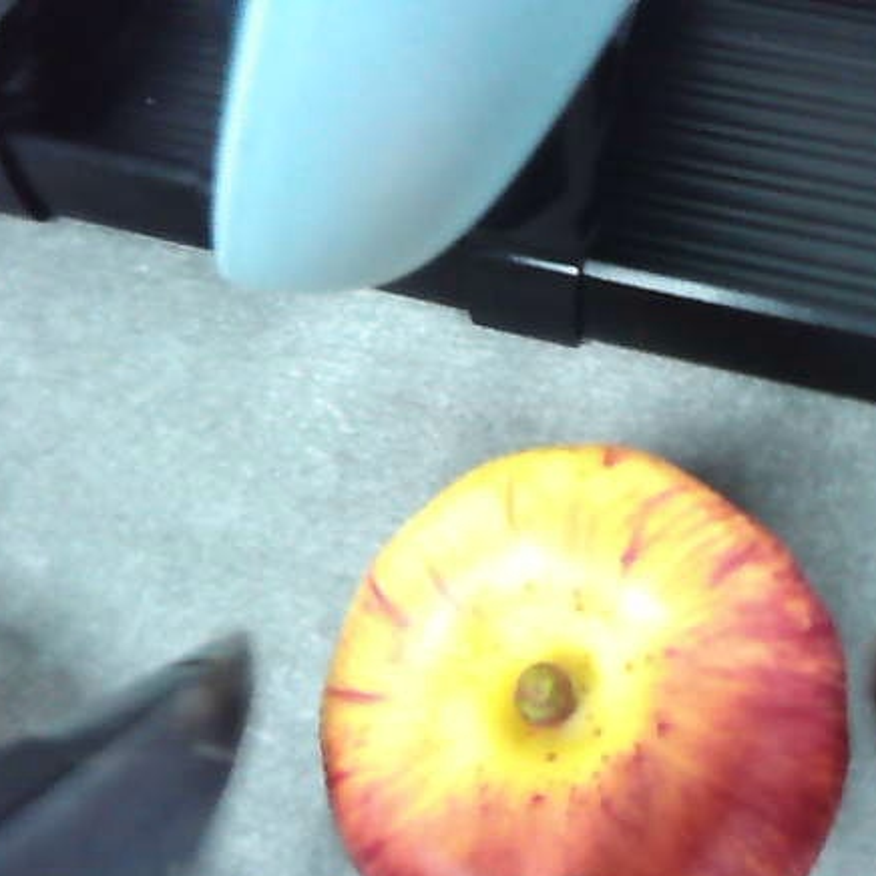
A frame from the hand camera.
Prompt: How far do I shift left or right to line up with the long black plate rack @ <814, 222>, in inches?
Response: Right: 2.0 in.

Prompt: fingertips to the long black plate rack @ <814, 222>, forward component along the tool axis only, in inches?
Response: 3.1 in.

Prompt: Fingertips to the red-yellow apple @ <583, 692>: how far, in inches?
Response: 1.1 in.

